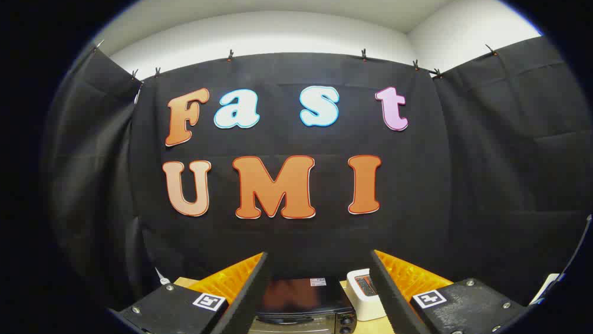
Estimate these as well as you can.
Prompt: depth of the small white toaster at <364, 300>
(Unit: mm)
Response: 394 millimetres.

Prompt: What's the distance from my viewpoint to the toaster oven at <303, 309> (mm)?
Response: 355 millimetres.

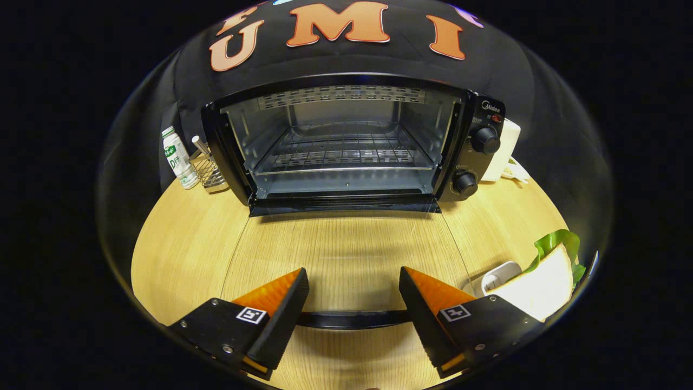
Prompt: depth of the toaster oven at <346, 143>
(Unit: mm)
Response: 289 millimetres.

Prompt: What's the distance from my viewpoint to the point at <275, 210> (mm)?
Response: 201 millimetres.

